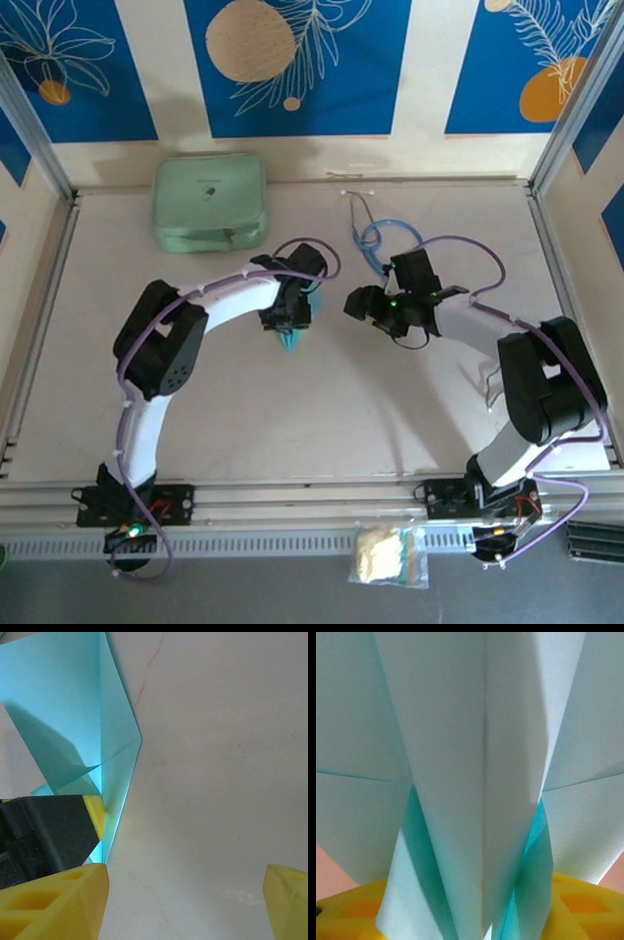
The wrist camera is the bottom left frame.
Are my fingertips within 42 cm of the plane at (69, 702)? yep
